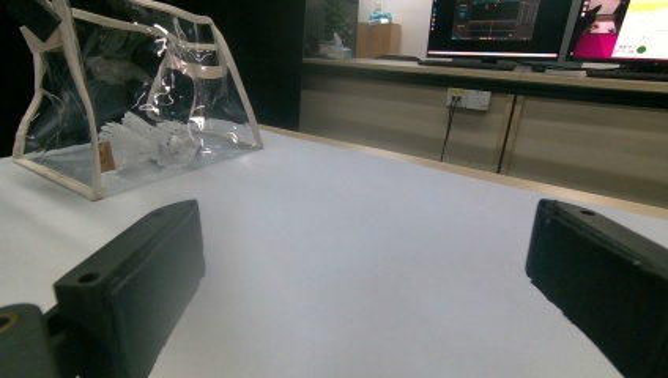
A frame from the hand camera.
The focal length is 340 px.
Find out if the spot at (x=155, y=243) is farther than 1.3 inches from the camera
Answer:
yes
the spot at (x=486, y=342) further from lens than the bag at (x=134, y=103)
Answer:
no
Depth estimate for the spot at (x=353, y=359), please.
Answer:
Estimated at 0.187 meters.
